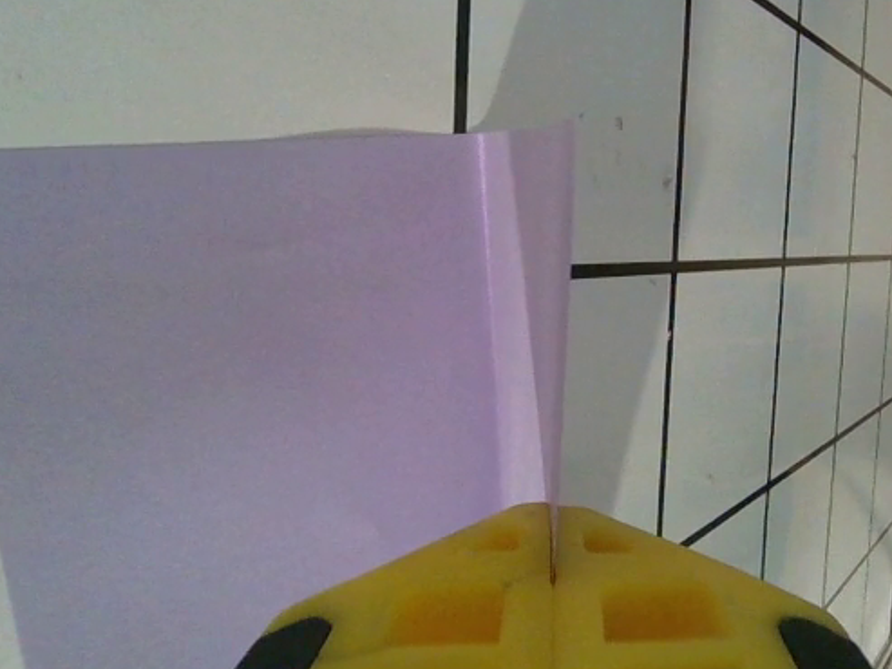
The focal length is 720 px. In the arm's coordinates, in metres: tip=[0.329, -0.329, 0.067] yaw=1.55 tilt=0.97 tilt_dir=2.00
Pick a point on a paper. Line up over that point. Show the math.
Paper: at (259, 366)
Going straight down, the gripper lands at: (293, 454)
Offset right in the picture: about -0.006 m
Offset up in the picture: about 0.017 m
Picture right, in the arm's axes = (cos(yaw), sin(yaw)) = (cos(1.55), sin(1.55)) = (0.021, 1.000)
Picture up, in the arm's axes = (-sin(yaw), cos(yaw)) = (-1.000, 0.021)
Move = offset right * picture right + offset up * picture up = -0.006 * (0.021, 1.000) + 0.017 * (-1.000, 0.021) = (-0.017, -0.006) m
Goal = tip + move = (0.329, -0.329) + (-0.017, -0.006) = (0.312, -0.335) m
Distance to move = sqrt((-0.017)^2 + (-0.006)^2) = 0.018 m
Lined up to begin with (within 0.02 m)? 0.018 < 0.02, so yes
